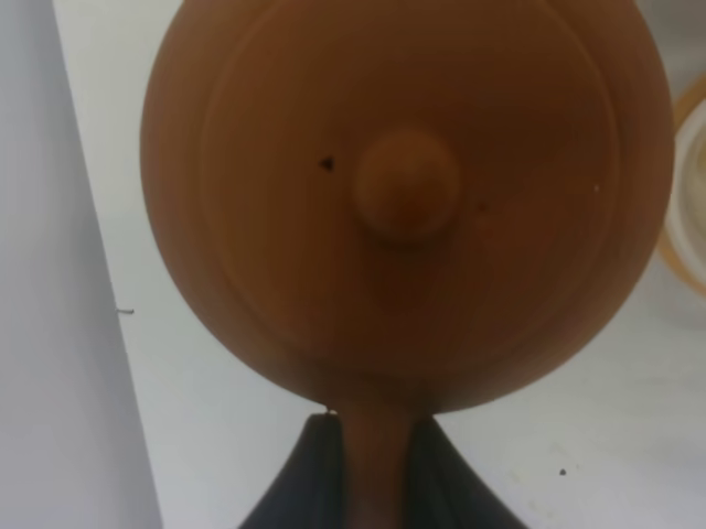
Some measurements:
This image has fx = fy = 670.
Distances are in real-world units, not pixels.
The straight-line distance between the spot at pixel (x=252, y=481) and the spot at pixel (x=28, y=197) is 0.164 m.
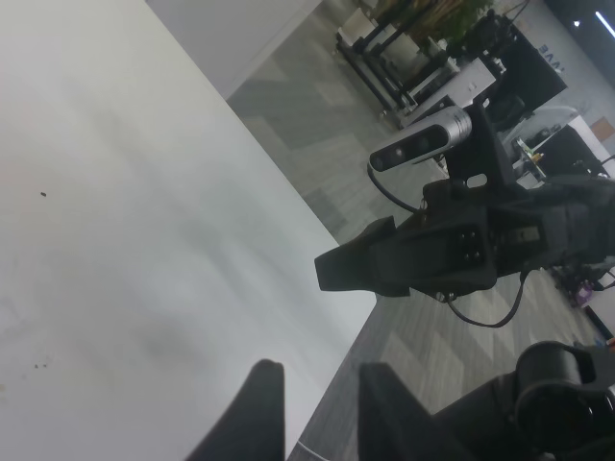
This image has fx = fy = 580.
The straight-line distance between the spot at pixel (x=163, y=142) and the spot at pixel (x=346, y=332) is 0.235 m.
